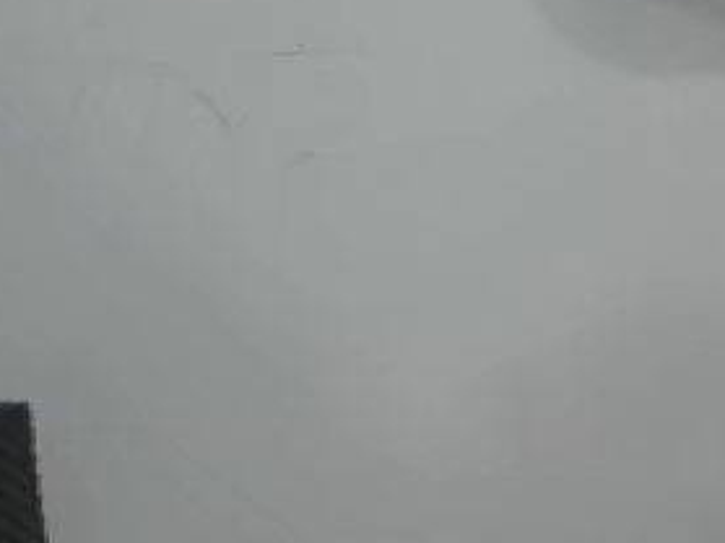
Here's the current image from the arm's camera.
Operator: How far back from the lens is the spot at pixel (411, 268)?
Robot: Approximately 41.0cm.
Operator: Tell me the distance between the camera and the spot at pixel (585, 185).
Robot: Approximately 42.0cm.
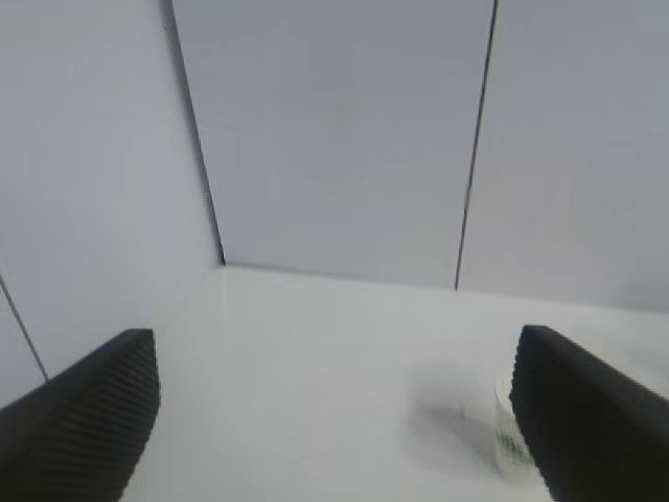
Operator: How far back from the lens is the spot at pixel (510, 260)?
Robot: Approximately 76.6cm.
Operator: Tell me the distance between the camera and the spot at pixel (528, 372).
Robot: Approximately 11.4cm.
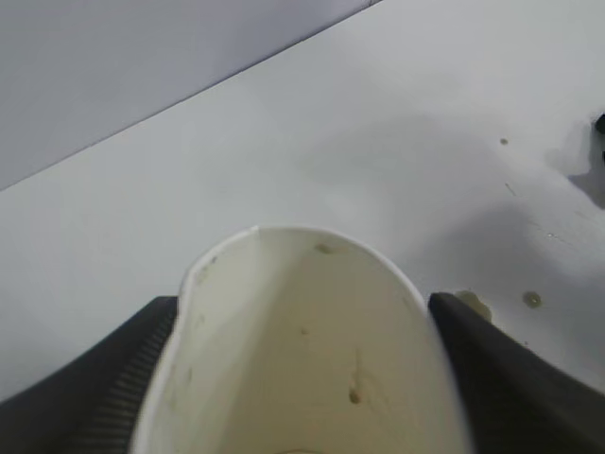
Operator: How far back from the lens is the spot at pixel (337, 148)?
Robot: Approximately 35.8cm.
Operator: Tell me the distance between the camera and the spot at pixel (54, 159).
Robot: Approximately 33.2cm.
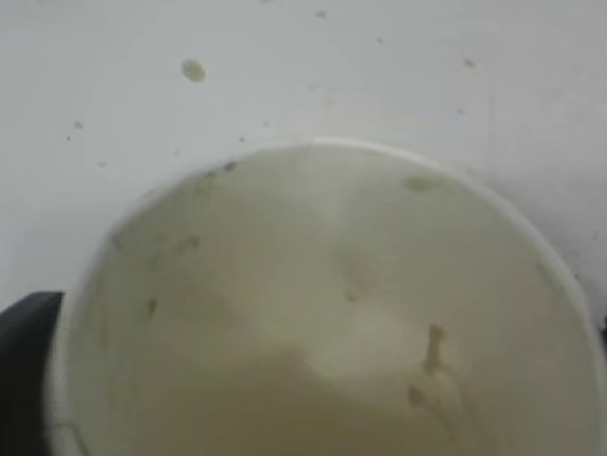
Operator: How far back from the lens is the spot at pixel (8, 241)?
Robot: Approximately 21.0cm.
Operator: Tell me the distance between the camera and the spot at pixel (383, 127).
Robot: Approximately 15.0cm.
